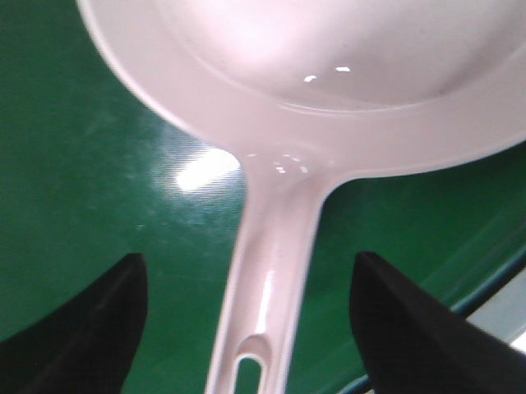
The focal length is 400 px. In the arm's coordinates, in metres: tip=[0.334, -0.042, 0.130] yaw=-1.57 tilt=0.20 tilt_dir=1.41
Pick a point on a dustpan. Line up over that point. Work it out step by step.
Dustpan: pixel (271, 278)
Going straight down, the gripper lands at: (268, 228)
Gap right in the picture ≈ 0.002 m
Gap up in the picture ≈ -0.020 m
Picture right, in the arm's axes = (cos(yaw), sin(yaw)) = (cos(-1.57), sin(-1.57)) = (0.001, -1.000)
Picture up, in the arm's axes = (-sin(yaw), cos(yaw)) = (1.000, 0.001)
Move = gap right * picture right + gap up * picture up = 0.002 * (0.001, -1.000) + (-0.020) * (1.000, 0.001) = (-0.020, -0.002) m
Target = tip + move = (0.334, -0.042) + (-0.020, -0.002) = (0.314, -0.044) m
Distance to move = sqrt((-0.020)^2 + (-0.002)^2) = 0.02010 m
Already lined up (within 0.02 m)? 0.02010 >= 0.02, so no
